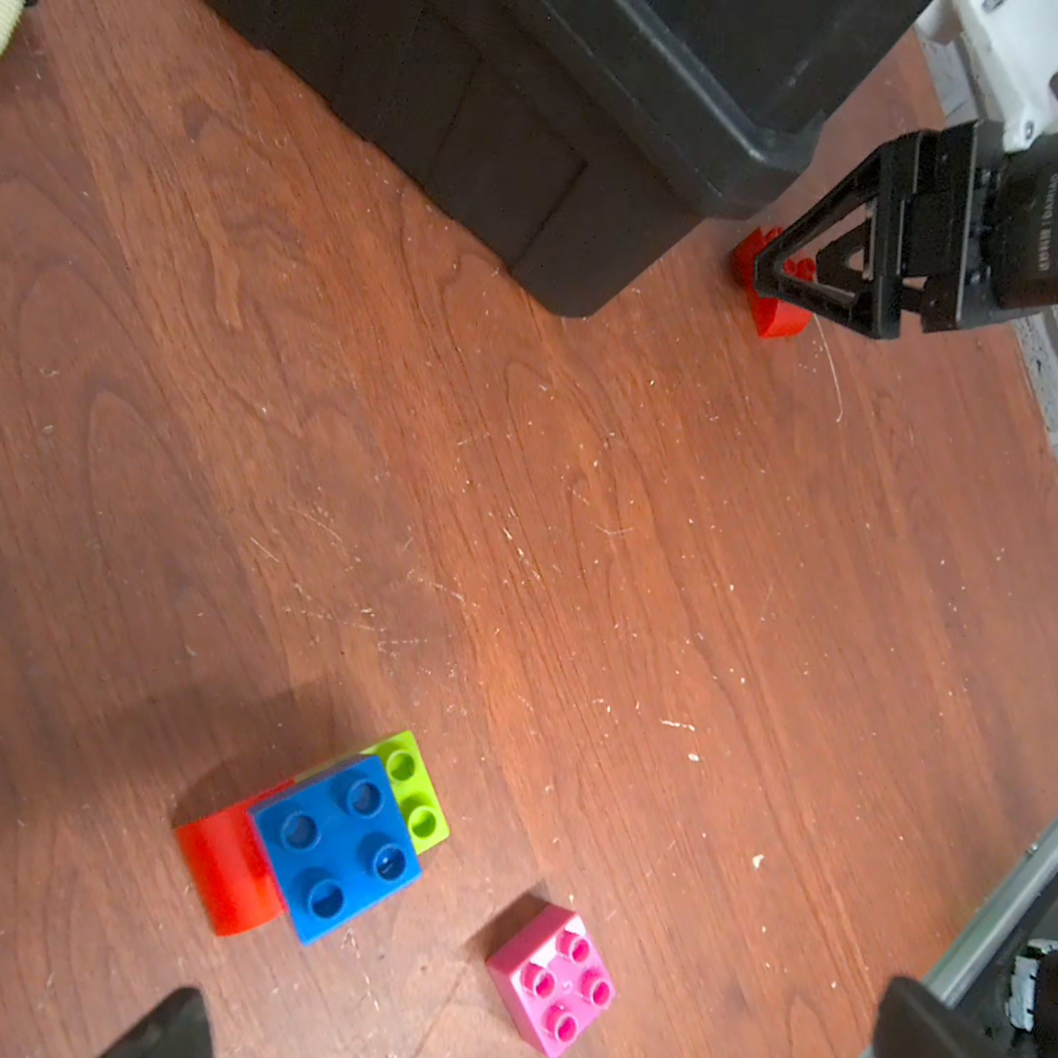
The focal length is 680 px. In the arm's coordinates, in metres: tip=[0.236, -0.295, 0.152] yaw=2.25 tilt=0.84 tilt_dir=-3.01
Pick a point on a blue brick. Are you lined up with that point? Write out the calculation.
Blue brick: pixel (337, 848)
Where the gripper would land if it went straight down: (379, 910)
Offset right in the picture ≈ -0.011 m
Offset up in the picture ≈ 0.014 m
Picture right, in the arm's axes = (cos(yaw), sin(yaw)) = (cos(2.25), sin(2.25)) = (-0.628, 0.778)
Picture up, in the arm's axes = (-sin(yaw), cos(yaw)) = (-0.778, -0.628)
Move = offset right × picture right + offset up × picture up = -0.011 × (-0.628, 0.778) + 0.014 × (-0.778, -0.628) = (-0.004, -0.017) m
Goal = tip + move = (0.236, -0.295) + (-0.004, -0.017) = (0.232, -0.312) m
Length of the move = √((-0.004)² + (-0.017)²) = 0.017 m
Lined up (within 0.02 m)? 0.017 < 0.02, so yes
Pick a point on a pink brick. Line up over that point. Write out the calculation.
Pink brick: pixel (554, 980)
Where the gripper would land if it went straight down: (379, 910)
Offset right in the picture ≈ 0.071 m
Offset up in the picture ≈ -0.032 m
Picture right, in the arm's axes = (cos(yaw), sin(yaw)) = (cos(2.25), sin(2.25)) = (-0.628, 0.778)
Picture up, in the arm's axes = (-sin(yaw), cos(yaw)) = (-0.778, -0.628)
Move = offset right × picture right + offset up × picture up = 0.071 × (-0.628, 0.778) + (-0.032) × (-0.778, -0.628) = (-0.020, 0.075) m
Goal = tip + move = (0.236, -0.295) + (-0.020, 0.075) = (0.216, -0.220) m
Length of the move = √((-0.020)² + 0.075²) = 0.078 m
Already lined up (within 0.02 m)? 0.078 ≥ 0.02, so no
